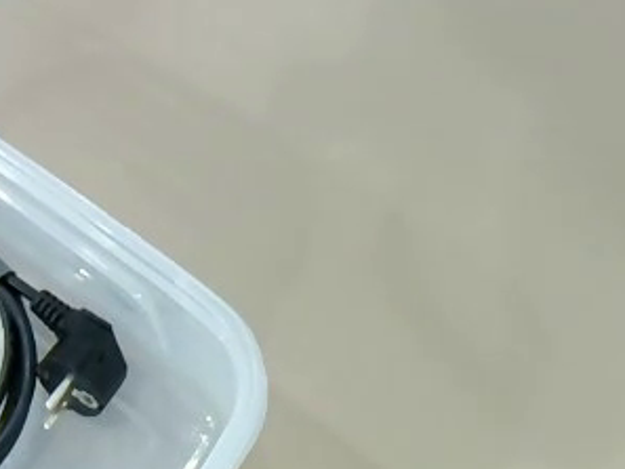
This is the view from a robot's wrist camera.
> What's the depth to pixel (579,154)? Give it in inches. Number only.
17.2
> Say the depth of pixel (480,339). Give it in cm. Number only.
38.7
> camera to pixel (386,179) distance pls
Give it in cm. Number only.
42.4
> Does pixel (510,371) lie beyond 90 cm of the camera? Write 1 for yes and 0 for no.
0
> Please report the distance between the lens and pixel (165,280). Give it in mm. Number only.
278
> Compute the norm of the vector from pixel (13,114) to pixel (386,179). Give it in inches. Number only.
8.9
